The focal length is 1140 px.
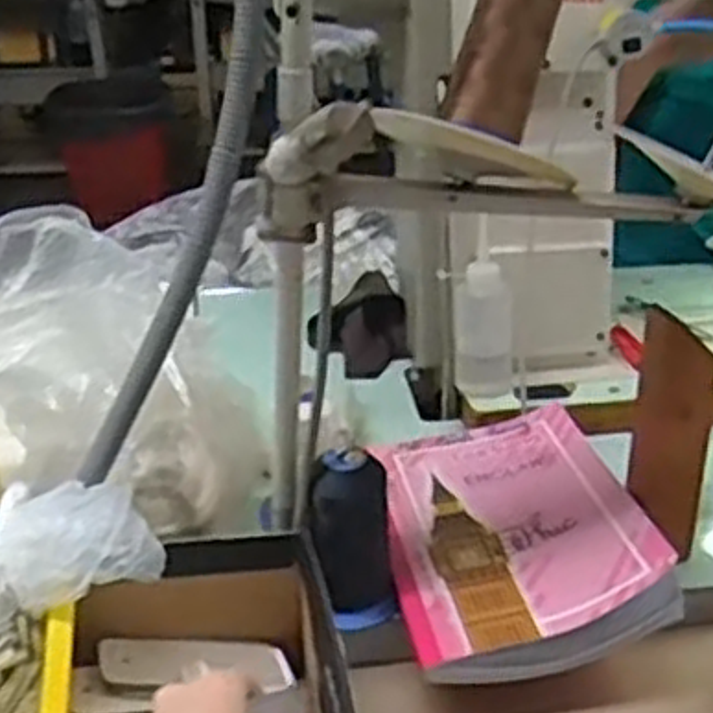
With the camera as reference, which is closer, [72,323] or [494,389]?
[72,323]

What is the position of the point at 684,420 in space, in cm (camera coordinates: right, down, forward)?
(20.5, 4.0, 70.3)

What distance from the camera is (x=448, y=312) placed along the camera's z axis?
91.2 centimetres

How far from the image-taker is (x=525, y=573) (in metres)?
0.702

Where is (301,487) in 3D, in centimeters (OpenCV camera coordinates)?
(-3.3, 7.9, 68.4)

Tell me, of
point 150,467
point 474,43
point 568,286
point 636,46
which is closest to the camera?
point 474,43

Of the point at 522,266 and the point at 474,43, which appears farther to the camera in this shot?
the point at 522,266

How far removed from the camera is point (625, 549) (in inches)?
27.32

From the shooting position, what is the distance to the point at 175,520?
2.240ft

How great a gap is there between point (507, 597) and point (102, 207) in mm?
2376

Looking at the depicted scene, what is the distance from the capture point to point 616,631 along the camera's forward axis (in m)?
0.667

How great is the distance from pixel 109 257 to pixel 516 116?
327 mm

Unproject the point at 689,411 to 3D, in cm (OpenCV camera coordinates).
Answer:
(20.7, 3.4, 69.8)

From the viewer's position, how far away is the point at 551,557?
0.707 metres

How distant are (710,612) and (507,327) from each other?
281 millimetres

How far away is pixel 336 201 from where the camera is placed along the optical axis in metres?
0.634

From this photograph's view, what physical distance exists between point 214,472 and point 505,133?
0.911ft

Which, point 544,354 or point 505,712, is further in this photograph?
point 544,354

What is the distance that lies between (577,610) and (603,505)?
100 millimetres

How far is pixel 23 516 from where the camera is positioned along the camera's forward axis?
2.040ft

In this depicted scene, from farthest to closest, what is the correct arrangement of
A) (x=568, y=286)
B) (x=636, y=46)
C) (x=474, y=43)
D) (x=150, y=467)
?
(x=568, y=286), (x=636, y=46), (x=150, y=467), (x=474, y=43)

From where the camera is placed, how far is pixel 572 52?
0.858 meters

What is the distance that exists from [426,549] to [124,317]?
0.838 ft
